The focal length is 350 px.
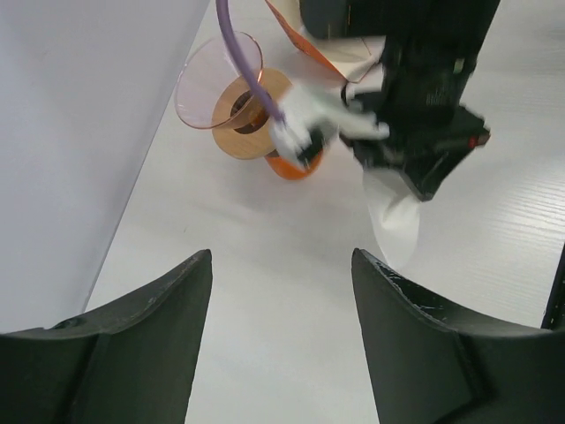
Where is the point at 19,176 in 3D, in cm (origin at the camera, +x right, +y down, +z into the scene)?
(-42.9, -6.2, 55.0)

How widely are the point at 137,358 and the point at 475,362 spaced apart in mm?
67

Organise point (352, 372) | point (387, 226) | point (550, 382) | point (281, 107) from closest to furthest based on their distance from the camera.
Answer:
point (550, 382) < point (281, 107) < point (387, 226) < point (352, 372)

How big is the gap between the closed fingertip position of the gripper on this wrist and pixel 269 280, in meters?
0.378

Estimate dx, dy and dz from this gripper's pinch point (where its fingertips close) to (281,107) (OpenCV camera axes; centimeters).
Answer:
(-0.1, -9.1, 8.7)

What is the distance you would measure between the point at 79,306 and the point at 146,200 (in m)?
0.261

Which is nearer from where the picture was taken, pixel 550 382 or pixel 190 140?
pixel 550 382

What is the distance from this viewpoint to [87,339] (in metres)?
0.057

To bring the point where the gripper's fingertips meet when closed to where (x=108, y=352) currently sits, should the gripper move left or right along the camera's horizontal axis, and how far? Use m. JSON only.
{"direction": "left", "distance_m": 0.031}

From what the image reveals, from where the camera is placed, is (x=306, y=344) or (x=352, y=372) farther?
(x=306, y=344)

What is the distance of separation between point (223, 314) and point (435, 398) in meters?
0.501

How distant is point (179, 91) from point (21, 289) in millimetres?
482

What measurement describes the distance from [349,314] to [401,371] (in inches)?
14.97

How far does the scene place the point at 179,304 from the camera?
0.104 metres

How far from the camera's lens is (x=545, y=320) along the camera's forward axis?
36.3cm

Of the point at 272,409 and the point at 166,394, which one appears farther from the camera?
the point at 272,409

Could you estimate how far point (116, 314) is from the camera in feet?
0.263

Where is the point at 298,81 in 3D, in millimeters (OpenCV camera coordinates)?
(22, -225, 582)

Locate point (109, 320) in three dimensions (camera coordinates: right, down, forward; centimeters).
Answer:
(-3.8, 2.3, 7.5)

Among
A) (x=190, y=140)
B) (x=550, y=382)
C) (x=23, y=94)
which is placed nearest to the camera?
(x=550, y=382)

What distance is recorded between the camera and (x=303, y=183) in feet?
1.743

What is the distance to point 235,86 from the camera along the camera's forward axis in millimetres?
442

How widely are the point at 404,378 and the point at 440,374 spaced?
23 millimetres

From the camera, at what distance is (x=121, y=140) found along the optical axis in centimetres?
67.4

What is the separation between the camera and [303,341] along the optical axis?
18.60 inches

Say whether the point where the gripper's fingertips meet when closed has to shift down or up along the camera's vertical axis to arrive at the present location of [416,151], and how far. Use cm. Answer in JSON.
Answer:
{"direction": "up", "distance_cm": 6.3}

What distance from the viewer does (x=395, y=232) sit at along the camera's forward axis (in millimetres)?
317
